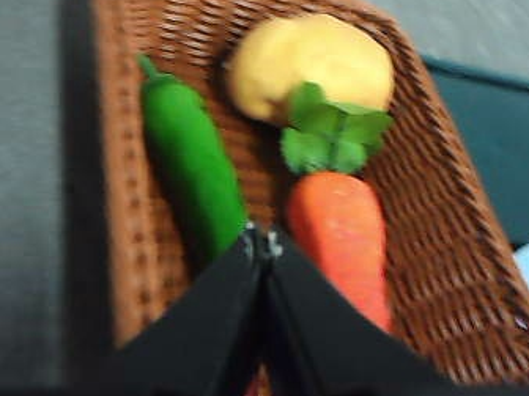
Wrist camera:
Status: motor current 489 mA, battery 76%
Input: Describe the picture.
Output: A dark gripper reaches over a brown woven basket holding a green pepper, an orange carrot with a leafy top and a yellow potato-like item.
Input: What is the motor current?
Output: The motor current is 489 mA.
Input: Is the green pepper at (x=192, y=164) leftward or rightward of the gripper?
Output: Left.
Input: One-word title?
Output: Vegetables
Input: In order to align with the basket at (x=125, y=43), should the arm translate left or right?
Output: Left.
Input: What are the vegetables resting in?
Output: They are resting in a brown woven basket.
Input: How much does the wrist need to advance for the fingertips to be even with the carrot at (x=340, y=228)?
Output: 0.156 m.
